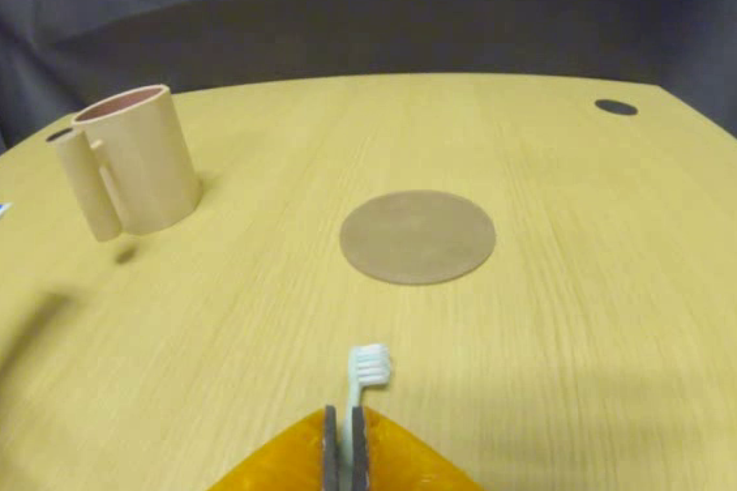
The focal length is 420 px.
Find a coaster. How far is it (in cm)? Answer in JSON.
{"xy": [416, 237], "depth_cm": 24.6}
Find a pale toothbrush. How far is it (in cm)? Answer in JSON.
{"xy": [364, 370], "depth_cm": 16.5}
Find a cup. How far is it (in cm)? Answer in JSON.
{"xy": [137, 161], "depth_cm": 24.9}
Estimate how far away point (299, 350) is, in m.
0.185
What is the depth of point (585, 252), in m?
0.219
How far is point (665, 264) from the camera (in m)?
0.199
